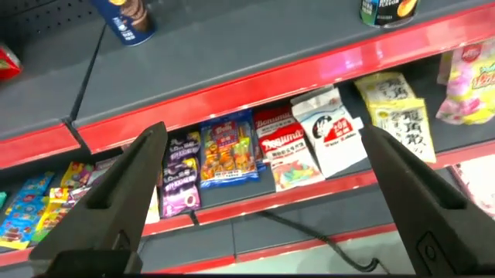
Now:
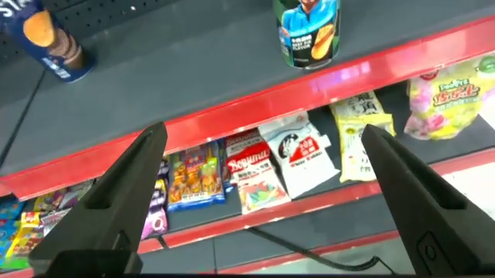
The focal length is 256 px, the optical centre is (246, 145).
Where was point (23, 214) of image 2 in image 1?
[51, 189]
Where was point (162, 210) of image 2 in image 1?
[194, 187]
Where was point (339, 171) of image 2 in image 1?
hidden
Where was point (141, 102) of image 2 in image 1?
[216, 59]
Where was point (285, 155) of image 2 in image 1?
[319, 135]
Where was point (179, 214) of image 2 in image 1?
[212, 191]
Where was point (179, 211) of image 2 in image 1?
[212, 187]
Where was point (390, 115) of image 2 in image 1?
[422, 100]
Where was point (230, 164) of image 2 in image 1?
[263, 143]
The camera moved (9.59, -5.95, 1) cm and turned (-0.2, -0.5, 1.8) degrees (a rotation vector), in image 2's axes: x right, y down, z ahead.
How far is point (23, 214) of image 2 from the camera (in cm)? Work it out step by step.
Match in image 1: (51, 189)
Lens distortion: small
With the camera's turn undone = (51, 189) rotated by (0.2, 0.5, -1.8) degrees = (56, 194)
Parallax in x = 56 - 23 = 33 px
Pixels from centre = 56 - 246 = -190 px
Depth = (focal length * move right - pixels from centre * move ahead) / parallax = (256 * 9.59 - (-190) * 1) / 33 = (2455.04 - (-190)) / 33 = 2645.04 / 33 = 80.2 cm
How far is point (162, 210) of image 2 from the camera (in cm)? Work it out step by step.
Match in image 1: (194, 187)
Lens distortion: small
With the camera's turn undone = (194, 187) rotated by (0.2, 0.5, -1.8) degrees = (198, 188)
Parallax in x = 198 - 162 = 36 px
Pixels from centre = 198 - 246 = -48 px
Depth = (focal length * move right - pixels from centre * move ahead) / parallax = (256 * 9.59 - (-48) * 1) / 36 = (2455.04 - (-48)) / 36 = 2503.04 / 36 = 69.5 cm
